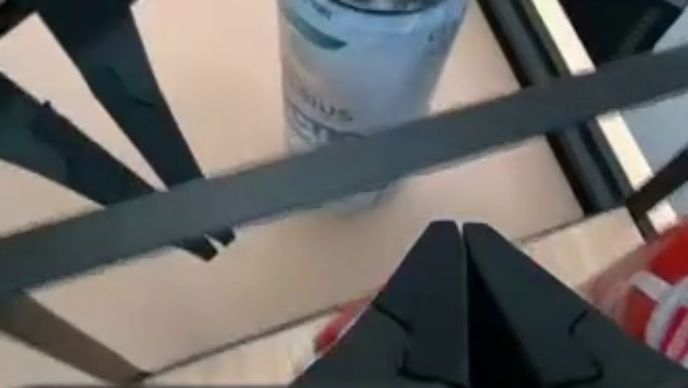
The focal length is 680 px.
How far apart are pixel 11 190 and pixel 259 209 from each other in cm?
23.2

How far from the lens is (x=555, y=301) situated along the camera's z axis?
7.6cm

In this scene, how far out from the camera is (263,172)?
0.404 feet

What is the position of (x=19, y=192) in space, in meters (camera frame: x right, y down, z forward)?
(-0.143, -0.001, 0.311)

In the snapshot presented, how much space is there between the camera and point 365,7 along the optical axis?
0.579 feet

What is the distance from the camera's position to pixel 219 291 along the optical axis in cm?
29.8

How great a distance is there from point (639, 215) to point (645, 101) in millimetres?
151

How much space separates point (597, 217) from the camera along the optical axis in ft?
0.886

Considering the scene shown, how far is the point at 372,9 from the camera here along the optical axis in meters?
0.177

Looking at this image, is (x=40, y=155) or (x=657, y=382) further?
(x=40, y=155)

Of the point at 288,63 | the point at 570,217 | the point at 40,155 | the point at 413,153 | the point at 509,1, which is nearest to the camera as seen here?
the point at 413,153

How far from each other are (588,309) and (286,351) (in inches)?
7.11

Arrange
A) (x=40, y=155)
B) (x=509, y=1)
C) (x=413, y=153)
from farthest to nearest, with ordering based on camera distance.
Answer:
(x=509, y=1) > (x=40, y=155) > (x=413, y=153)

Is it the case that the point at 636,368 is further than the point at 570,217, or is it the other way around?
the point at 570,217

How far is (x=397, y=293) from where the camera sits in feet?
0.261

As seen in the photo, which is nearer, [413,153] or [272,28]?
[413,153]

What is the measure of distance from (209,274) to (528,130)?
0.202 meters

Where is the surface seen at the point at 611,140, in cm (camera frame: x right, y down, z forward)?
(13.1, -2.6, 32.0)

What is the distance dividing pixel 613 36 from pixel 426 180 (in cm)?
55.3

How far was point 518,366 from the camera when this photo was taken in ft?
0.228

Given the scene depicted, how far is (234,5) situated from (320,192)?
255 millimetres

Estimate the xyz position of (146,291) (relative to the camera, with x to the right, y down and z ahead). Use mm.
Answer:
(-82, 40, 297)

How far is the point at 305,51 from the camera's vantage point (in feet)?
0.671
